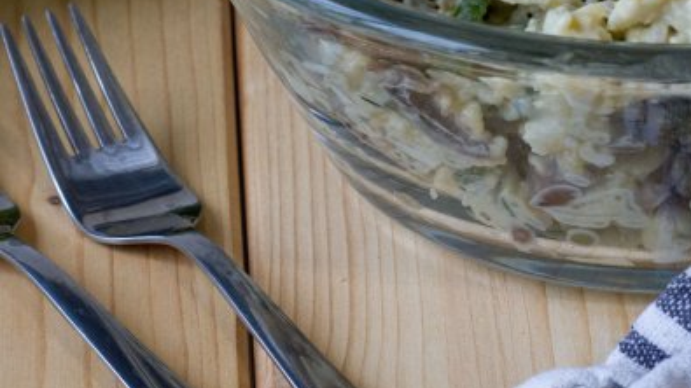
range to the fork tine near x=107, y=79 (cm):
69.2
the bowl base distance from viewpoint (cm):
63.0
